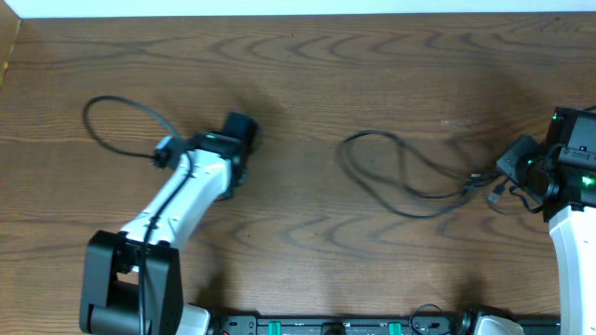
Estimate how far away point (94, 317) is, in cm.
44.9
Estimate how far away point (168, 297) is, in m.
0.440
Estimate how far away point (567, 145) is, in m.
0.544
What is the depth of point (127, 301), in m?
0.454
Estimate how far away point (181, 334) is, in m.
0.594
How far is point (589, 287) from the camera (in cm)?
43.5
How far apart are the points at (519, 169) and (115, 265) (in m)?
0.583
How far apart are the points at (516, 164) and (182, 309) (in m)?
0.536
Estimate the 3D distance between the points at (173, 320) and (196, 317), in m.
0.184
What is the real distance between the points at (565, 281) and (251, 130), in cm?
48.5
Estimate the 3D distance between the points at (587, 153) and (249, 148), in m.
0.480
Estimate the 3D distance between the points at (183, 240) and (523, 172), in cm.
49.6
